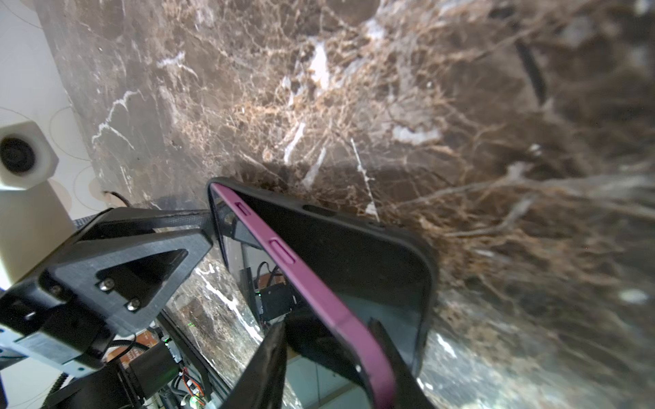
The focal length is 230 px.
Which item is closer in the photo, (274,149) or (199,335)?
(274,149)

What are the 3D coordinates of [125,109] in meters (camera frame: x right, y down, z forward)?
(-0.218, -0.094, 0.245)

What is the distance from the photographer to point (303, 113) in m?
0.104

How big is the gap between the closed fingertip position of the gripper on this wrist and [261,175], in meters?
0.086

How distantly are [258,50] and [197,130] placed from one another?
0.276 ft

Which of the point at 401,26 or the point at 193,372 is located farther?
the point at 193,372

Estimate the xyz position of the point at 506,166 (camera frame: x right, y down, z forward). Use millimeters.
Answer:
(51, -10, 66)

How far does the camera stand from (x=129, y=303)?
0.497 ft

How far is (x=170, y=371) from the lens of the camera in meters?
0.371

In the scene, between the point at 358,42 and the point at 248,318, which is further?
the point at 248,318

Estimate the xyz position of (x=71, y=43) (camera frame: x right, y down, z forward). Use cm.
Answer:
(-33.6, -19.5, 29.9)

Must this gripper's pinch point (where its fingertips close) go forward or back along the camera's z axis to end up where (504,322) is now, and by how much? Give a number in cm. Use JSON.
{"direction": "back", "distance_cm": 1.7}

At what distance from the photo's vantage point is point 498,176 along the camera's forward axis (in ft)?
0.222

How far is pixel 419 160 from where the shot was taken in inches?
3.13

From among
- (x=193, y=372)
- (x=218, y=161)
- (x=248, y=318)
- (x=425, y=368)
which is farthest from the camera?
(x=193, y=372)

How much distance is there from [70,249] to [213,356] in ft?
0.798

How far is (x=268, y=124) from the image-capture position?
0.120 m

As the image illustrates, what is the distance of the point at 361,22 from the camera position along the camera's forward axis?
7.9 cm

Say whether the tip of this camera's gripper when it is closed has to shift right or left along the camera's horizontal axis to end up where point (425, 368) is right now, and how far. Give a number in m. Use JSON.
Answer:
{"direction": "right", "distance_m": 0.045}

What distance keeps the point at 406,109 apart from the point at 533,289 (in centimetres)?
6.6

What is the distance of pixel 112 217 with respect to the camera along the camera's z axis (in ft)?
0.545

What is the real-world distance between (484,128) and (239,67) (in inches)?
4.60

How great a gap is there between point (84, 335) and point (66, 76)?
44.7 centimetres

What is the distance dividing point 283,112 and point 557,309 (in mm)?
122

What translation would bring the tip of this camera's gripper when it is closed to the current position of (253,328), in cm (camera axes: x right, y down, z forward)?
(-6.5, 5.5, 10.9)

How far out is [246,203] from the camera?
0.385ft

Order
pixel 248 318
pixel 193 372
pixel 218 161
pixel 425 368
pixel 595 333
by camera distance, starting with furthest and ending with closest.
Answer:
pixel 193 372, pixel 248 318, pixel 218 161, pixel 425 368, pixel 595 333
